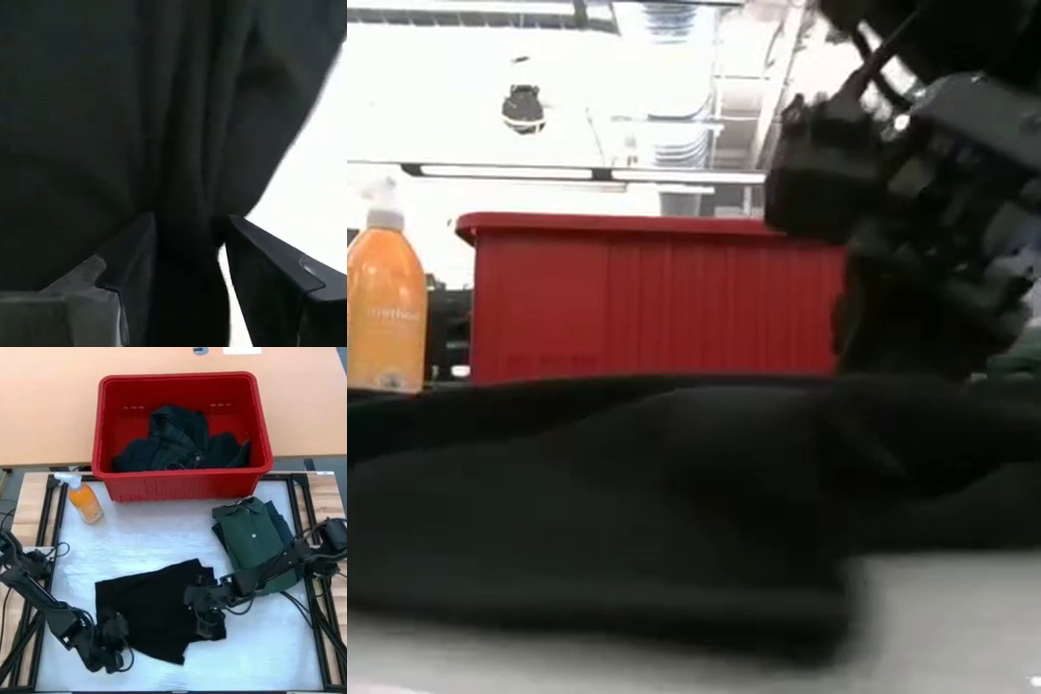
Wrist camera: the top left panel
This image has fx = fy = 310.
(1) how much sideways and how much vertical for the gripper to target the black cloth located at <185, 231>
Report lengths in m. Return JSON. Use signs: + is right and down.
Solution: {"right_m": -0.001, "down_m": 0.003}
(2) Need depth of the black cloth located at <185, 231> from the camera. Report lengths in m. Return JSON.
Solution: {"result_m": 0.116}
